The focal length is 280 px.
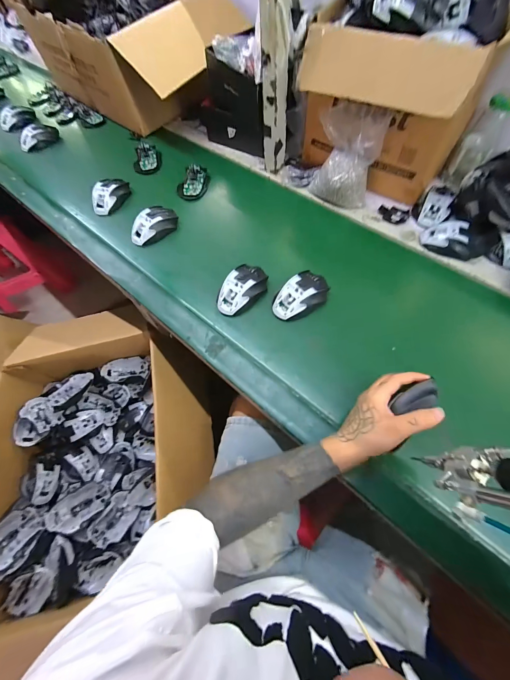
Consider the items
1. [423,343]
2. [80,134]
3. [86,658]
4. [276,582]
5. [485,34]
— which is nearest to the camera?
[86,658]

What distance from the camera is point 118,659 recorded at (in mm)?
167

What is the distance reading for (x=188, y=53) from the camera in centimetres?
65.5

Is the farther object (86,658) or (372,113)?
(372,113)

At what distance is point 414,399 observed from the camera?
13.92 inches

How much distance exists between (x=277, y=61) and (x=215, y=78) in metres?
0.223

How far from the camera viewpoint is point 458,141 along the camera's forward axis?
0.594 meters

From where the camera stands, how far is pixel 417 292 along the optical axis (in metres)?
0.633

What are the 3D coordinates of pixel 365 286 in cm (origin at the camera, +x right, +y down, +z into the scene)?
(29.4, -14.2, 73.4)

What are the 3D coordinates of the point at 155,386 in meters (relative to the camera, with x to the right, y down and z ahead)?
(-0.219, 0.102, 0.610)

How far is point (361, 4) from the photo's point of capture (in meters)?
0.493

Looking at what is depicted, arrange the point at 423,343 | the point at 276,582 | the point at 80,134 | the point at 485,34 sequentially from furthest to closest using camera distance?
the point at 80,134
the point at 423,343
the point at 485,34
the point at 276,582

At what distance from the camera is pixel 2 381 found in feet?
2.126

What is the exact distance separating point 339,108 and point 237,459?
70.3 centimetres

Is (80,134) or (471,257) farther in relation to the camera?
(80,134)

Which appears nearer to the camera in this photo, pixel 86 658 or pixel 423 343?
pixel 86 658

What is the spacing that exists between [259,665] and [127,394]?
628 millimetres

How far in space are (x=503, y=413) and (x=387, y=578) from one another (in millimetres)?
344

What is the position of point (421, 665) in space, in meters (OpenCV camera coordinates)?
(0.175, 0.341, 0.290)

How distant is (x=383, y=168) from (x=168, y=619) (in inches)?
30.42

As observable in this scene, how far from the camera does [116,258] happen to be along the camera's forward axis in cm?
61.5

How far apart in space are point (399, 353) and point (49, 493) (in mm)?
888

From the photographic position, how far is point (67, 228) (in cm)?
65.8
